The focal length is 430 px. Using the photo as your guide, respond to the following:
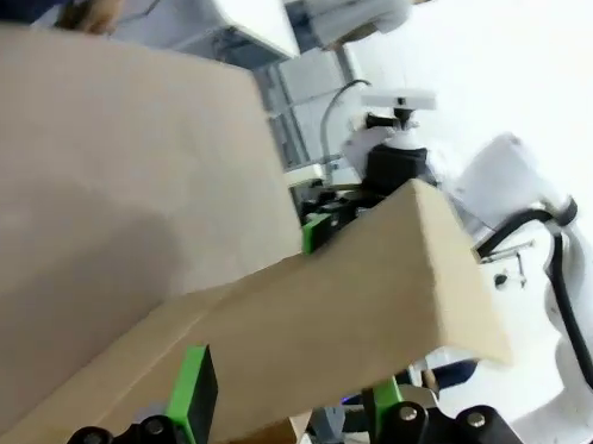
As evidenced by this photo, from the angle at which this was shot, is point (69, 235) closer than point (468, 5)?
Yes

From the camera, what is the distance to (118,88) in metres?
0.405

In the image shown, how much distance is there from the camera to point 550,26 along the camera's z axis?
3.126 m

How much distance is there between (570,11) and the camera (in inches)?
118.81

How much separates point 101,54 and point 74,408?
1.108ft

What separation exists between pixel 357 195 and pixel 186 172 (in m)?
0.215

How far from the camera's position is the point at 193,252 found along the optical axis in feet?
1.551

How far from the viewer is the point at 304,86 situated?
3.727 metres

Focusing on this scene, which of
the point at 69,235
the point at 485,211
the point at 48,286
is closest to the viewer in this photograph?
the point at 48,286

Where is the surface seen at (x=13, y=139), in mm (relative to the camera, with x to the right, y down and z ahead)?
(-209, -64, 269)

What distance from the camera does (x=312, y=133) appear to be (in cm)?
378.4

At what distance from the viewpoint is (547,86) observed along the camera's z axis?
326.1 cm

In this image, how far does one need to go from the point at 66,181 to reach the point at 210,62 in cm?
39.2

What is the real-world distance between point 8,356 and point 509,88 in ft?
13.063

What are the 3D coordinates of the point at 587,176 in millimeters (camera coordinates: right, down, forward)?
(2631, -436, 3281)

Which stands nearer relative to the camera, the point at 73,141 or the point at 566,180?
the point at 73,141

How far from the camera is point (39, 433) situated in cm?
19.5
